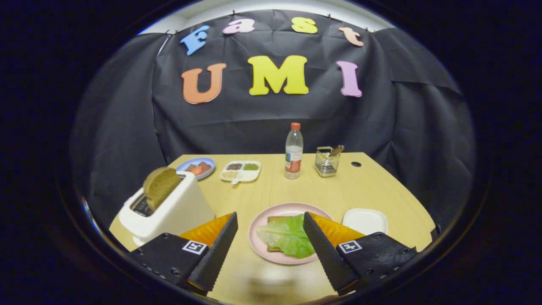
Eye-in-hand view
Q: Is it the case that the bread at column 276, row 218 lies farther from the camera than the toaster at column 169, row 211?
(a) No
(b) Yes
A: b
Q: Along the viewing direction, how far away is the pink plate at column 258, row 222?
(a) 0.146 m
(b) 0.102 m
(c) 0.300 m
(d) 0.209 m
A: c
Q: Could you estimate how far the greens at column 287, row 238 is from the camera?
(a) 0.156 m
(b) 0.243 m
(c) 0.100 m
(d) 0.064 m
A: b
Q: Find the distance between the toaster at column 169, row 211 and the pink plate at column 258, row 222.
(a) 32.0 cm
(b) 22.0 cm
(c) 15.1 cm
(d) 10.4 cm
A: b
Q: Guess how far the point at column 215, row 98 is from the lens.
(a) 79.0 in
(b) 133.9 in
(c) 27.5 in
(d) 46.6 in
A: c
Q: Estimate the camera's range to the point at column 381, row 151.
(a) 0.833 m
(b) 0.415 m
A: a
